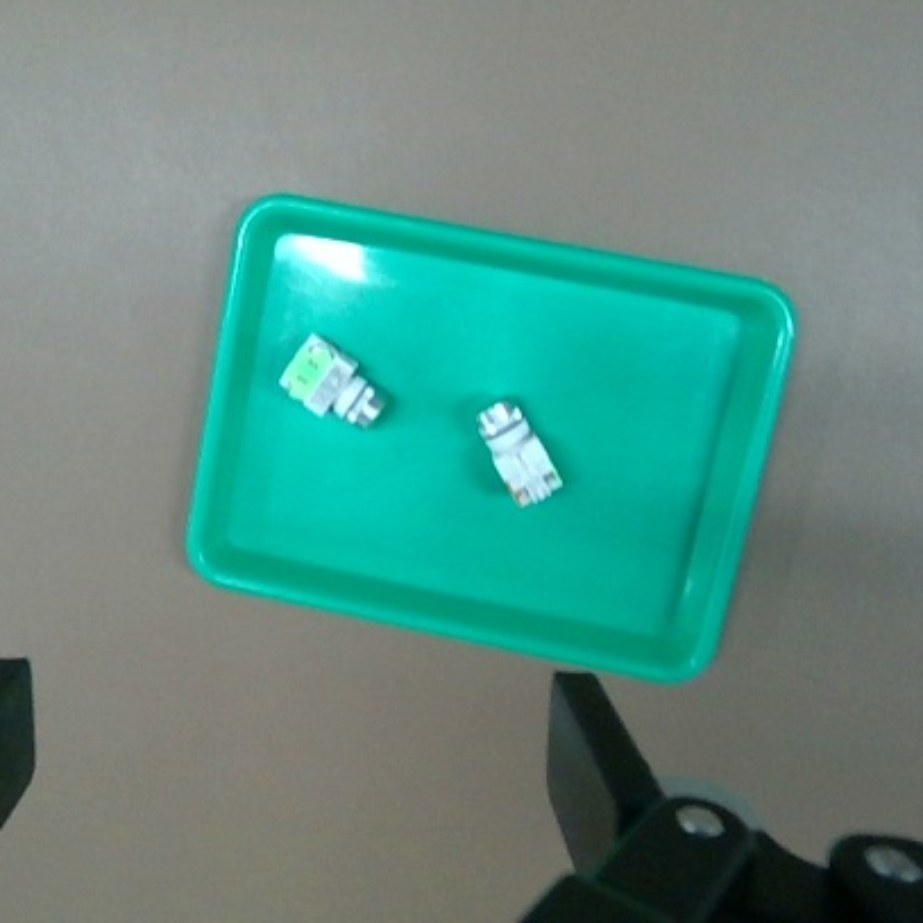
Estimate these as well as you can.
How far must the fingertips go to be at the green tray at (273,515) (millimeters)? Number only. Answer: 422
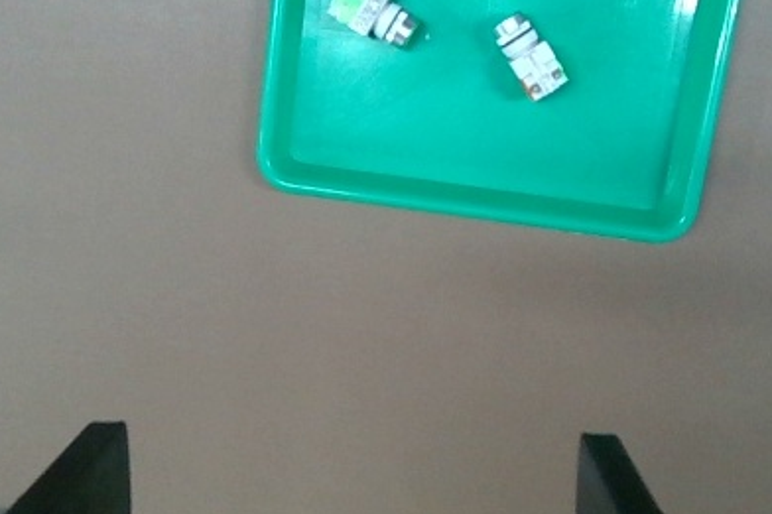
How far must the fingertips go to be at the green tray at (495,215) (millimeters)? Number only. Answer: 431
